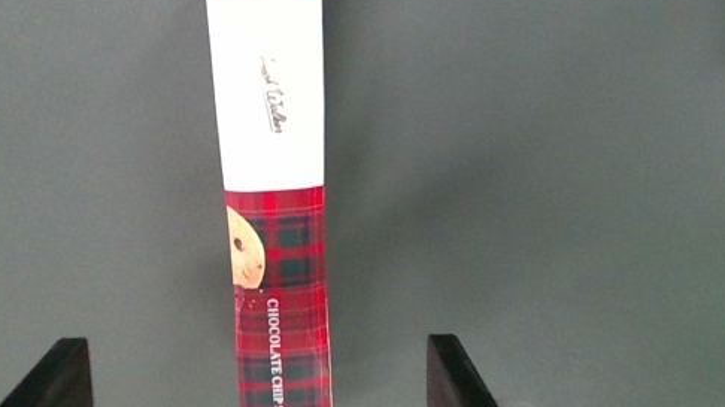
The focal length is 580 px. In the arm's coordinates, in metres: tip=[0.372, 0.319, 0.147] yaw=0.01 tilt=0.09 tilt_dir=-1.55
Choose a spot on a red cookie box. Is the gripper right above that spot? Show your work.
Red cookie box: at (270, 190)
Going straight down, the gripper lands at: (264, 245)
Offset right in the picture ~ 0.003 m
Offset up in the picture ~ 0.022 m
Picture right, in the arm's axes = (cos(yaw), sin(yaw)) = (cos(0.01), sin(0.01)) = (1.000, 0.010)
Picture up, in the arm's axes = (-sin(yaw), cos(yaw)) = (-0.010, 1.000)
Move = offset right * picture right + offset up * picture up = 0.003 * (1.000, 0.010) + 0.022 * (-0.010, 1.000) = (0.003, 0.022) m
New position = tip + move = (0.372, 0.319) + (0.003, 0.022) = (0.375, 0.341) m
Distance to move = sqrt(0.003**2 + 0.022**2) = 0.022 m
Lined up (within 0.02 m)? 0.022 >= 0.02, so no
